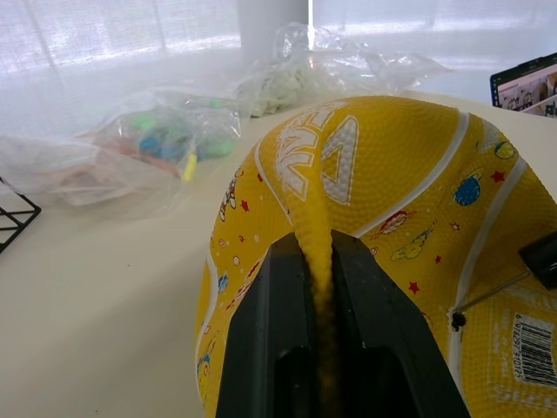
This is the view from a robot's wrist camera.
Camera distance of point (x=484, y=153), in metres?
0.136 metres.
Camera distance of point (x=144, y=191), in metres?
0.357 metres.
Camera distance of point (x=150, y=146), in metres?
0.412 metres.
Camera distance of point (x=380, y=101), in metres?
0.115 metres.
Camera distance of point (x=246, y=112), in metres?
0.547 metres.
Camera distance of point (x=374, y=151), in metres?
0.112 metres.
